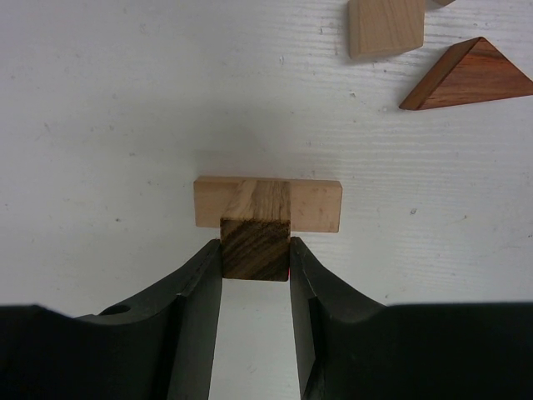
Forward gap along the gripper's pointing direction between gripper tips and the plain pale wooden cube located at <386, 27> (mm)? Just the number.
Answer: 75
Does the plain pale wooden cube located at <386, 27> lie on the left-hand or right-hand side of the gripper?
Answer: right
